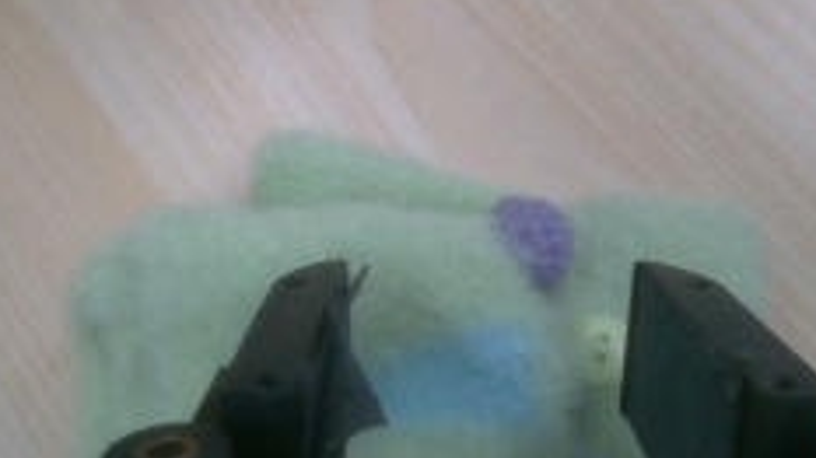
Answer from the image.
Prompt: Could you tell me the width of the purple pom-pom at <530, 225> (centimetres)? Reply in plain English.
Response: Probably around 1.4 cm.

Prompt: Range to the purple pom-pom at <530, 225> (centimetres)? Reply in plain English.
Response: Roughly 11.0 cm from the viewpoint.

